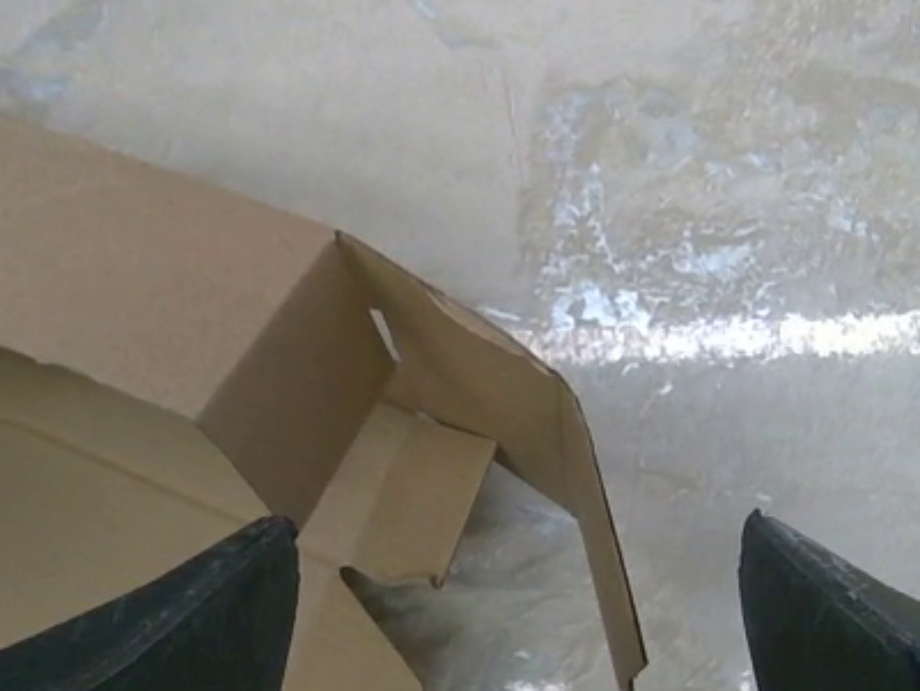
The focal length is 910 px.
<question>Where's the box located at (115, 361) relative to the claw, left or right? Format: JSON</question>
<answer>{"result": "left"}</answer>
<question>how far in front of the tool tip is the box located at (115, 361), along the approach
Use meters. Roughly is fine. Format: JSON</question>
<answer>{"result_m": 0.04}</answer>
